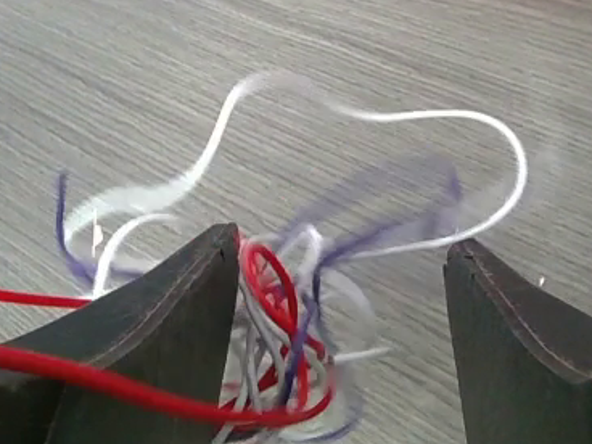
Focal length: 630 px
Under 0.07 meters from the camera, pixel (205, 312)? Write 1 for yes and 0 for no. 0
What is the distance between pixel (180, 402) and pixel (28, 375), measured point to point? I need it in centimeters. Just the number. 4.5
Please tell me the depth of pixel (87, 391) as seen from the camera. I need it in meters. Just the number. 0.072
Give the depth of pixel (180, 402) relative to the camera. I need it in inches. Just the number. 4.3
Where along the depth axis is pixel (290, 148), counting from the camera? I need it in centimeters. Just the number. 26.6
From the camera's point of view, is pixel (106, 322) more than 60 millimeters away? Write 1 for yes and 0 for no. 1
